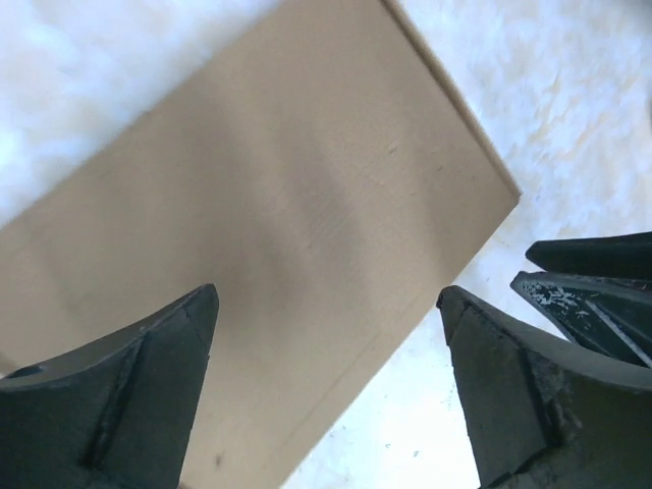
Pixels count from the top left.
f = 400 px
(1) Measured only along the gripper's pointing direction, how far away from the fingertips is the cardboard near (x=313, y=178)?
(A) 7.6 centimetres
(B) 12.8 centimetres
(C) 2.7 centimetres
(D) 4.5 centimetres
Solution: (A)
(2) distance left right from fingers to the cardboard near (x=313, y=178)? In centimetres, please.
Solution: Left by 1.1 centimetres
